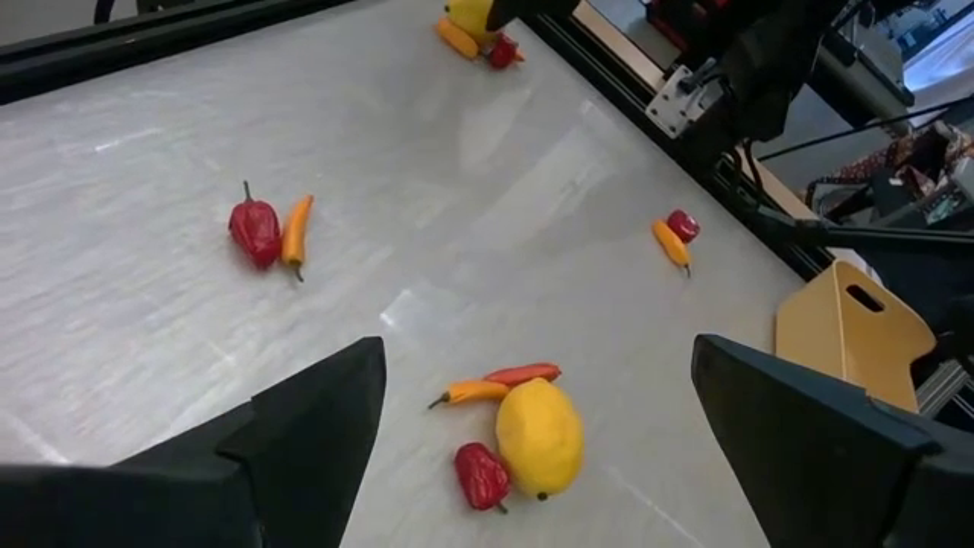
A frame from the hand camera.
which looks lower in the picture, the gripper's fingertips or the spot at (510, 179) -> the gripper's fingertips
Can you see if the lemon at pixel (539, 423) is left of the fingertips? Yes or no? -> no
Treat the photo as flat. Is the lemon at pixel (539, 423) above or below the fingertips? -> below
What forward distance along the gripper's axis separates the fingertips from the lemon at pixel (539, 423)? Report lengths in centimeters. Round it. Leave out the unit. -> 14
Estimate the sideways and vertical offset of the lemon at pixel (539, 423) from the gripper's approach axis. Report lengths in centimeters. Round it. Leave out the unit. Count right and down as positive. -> 2, 12
